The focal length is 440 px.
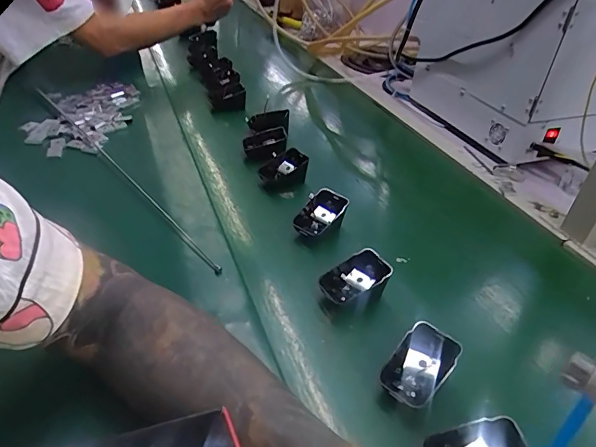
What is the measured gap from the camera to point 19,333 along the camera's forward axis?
280 mm

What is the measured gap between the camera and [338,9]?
3.924 ft

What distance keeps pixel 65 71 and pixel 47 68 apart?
0.141 feet

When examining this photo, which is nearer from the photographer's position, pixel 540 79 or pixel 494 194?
pixel 494 194

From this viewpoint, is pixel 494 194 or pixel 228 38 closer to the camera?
pixel 494 194

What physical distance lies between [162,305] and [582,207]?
0.54 metres

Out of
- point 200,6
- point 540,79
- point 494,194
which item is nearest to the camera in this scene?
point 494,194

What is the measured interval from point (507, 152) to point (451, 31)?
0.736 ft

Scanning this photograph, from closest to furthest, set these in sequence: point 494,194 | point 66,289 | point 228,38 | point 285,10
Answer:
point 66,289
point 494,194
point 285,10
point 228,38

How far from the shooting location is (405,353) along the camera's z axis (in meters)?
0.38

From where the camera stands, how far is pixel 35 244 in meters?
0.28

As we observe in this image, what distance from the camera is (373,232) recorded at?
0.74 m

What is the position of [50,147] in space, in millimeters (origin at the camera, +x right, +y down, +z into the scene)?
(-379, -117, 670)

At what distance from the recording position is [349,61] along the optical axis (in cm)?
109.3

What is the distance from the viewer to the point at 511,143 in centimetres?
68.1

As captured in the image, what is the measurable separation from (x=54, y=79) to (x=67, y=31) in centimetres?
27.0

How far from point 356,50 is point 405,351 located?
2.959 ft

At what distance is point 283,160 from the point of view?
0.64 meters

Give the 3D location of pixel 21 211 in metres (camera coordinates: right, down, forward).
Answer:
(-0.180, -0.008, 0.285)

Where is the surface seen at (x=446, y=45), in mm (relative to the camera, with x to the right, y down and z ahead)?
(257, -307, 753)

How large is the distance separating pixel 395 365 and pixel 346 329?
6.8 centimetres

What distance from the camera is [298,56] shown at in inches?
47.97

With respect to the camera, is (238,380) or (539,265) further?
(539,265)
